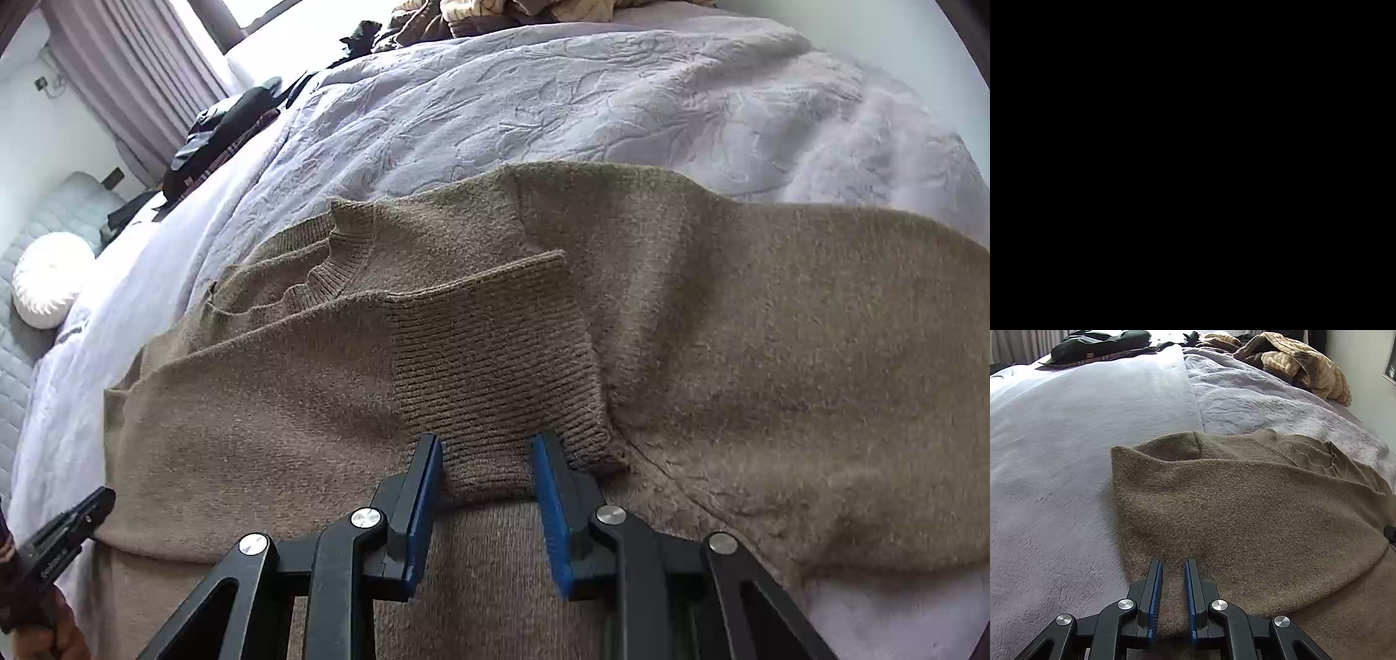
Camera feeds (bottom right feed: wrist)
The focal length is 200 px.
- distance the spot at (1025, 545) to the lilac bed cover @ (1042, 454): 10.0 cm
- range the spot at (1267, 392) to the spot at (1082, 394): 38.5 cm
- sensor-to-brown knit sweater @ (1254, 504) distance: 15.1 cm
